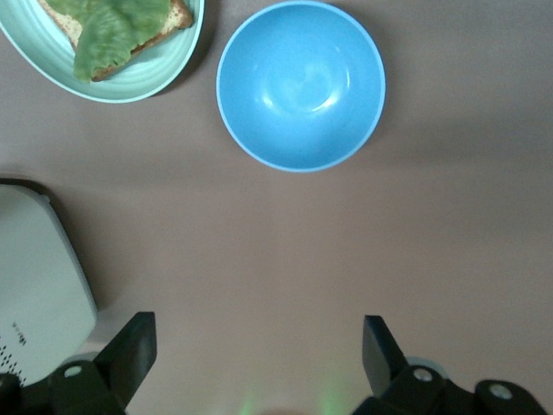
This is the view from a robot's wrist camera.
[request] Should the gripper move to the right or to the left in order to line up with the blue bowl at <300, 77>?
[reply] right
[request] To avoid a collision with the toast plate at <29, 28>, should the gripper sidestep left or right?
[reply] right
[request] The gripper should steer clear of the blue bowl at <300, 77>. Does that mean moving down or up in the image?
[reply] down
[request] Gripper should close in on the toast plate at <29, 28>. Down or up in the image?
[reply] up
